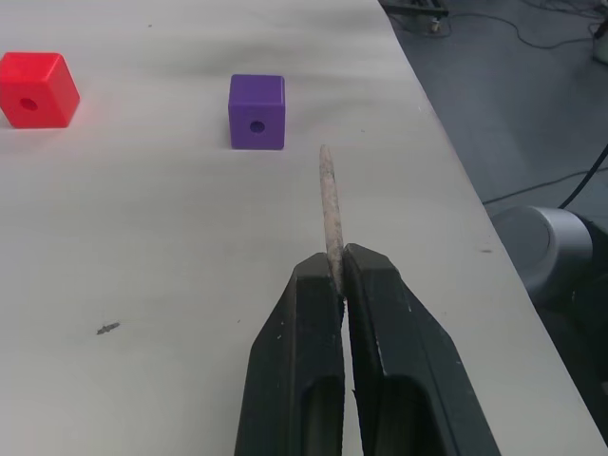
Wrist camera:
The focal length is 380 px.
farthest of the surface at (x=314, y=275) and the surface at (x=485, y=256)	The surface at (x=485, y=256)
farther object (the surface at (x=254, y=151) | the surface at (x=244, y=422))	The surface at (x=254, y=151)
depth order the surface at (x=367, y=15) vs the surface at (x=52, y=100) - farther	The surface at (x=367, y=15)
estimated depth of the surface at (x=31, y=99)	185 mm
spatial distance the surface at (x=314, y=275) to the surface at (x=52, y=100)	185 mm
